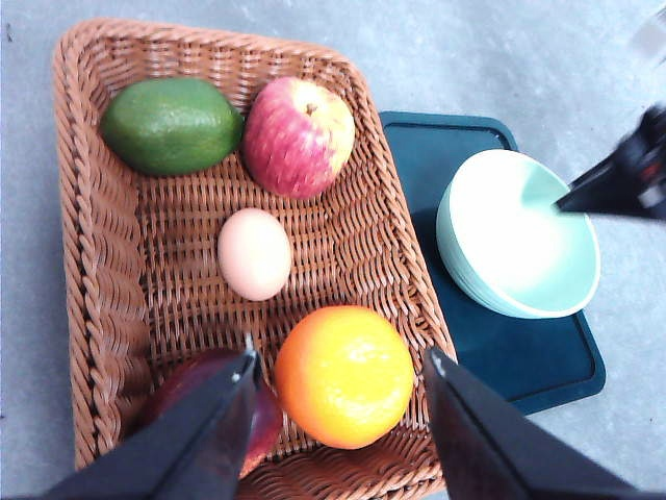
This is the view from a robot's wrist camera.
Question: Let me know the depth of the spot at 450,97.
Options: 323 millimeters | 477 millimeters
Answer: 477 millimeters

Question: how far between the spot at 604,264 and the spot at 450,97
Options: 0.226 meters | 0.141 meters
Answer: 0.226 meters

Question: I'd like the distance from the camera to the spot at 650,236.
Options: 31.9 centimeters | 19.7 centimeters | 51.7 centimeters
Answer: 51.7 centimeters

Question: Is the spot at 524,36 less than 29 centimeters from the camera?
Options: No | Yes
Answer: No

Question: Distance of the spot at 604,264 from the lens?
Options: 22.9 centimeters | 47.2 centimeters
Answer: 47.2 centimeters

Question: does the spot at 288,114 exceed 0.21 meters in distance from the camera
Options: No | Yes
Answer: Yes

